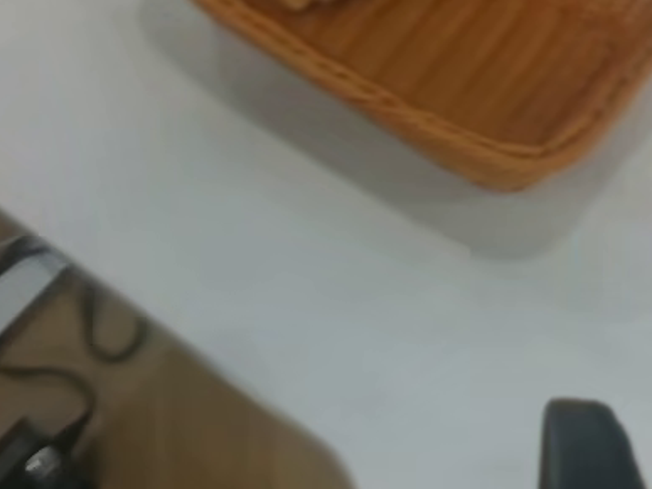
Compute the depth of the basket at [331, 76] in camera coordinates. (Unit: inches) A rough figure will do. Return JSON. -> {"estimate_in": 19}
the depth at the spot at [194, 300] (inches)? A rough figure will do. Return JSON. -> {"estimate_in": 21}
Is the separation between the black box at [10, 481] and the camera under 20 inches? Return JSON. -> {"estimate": false}
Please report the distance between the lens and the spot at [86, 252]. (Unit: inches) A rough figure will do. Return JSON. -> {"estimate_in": 22}
